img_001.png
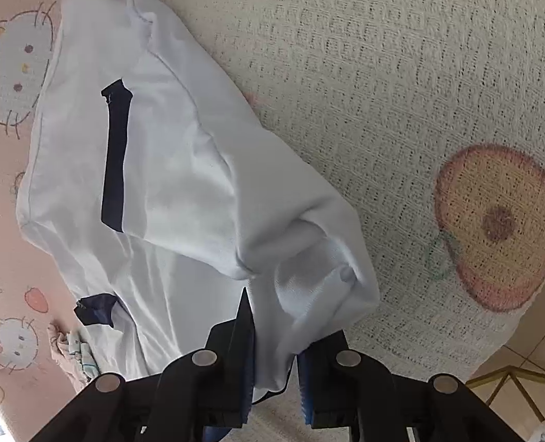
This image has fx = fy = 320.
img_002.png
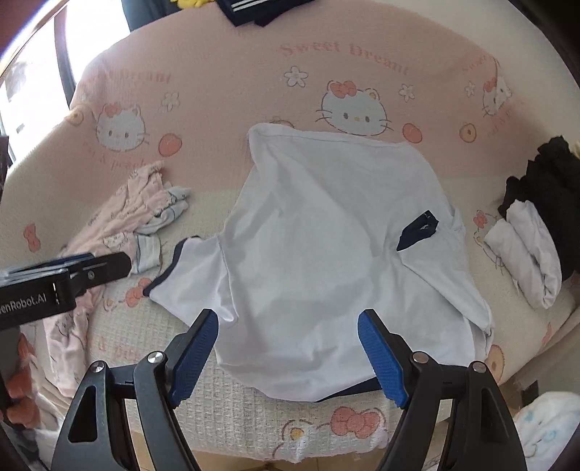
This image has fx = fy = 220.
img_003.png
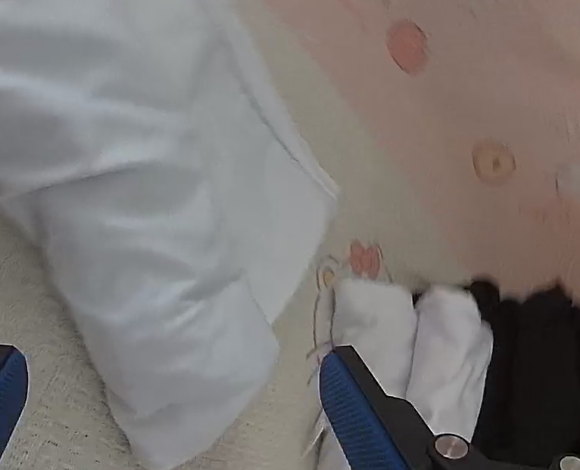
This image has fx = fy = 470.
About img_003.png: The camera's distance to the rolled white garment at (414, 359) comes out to 288 millimeters.
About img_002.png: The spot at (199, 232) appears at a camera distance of 315 millimeters.
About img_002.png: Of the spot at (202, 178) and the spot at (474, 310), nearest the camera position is the spot at (474, 310).
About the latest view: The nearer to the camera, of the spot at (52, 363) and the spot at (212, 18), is the spot at (52, 363).
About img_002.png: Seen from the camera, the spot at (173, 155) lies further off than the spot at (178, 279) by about 176 millimeters.
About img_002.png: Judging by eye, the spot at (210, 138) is 429 millimeters from the camera.
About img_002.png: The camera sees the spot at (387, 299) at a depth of 234 millimeters.
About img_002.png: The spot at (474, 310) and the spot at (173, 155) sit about 621 millimeters from each other.
